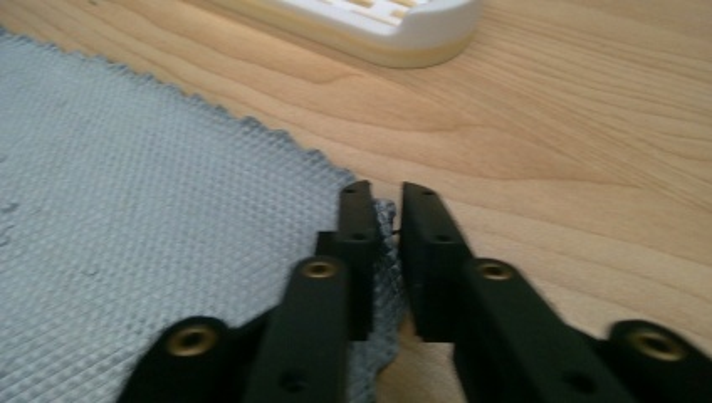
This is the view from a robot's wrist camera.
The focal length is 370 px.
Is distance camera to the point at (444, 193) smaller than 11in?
yes

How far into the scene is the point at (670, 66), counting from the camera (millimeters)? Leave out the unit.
153

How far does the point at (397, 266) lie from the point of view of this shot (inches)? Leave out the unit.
3.6

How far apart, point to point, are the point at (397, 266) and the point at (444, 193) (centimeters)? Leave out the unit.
3.9

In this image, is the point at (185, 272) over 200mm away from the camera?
no

